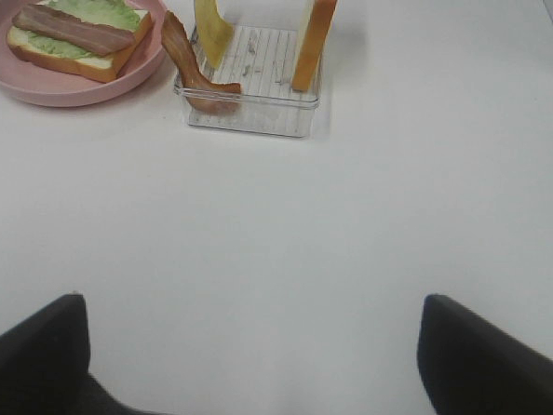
Prompt: Measured horizontally, which side edge of the photo is a longer distance from the sandwich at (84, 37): left or right?
Response: right

Prompt: Name the side of the sandwich where the yellow cheese slice at (214, 32) is, left or right.
Response: right

Prompt: If the white bread slice at (316, 23) were turned to face away from the yellow cheese slice at (214, 32), which way would it face in the image, left or right?
Response: right

Prompt: Gripper shoves the white bread slice at (316, 23) sideways, camera view: which way does it go, left or right?
Response: right

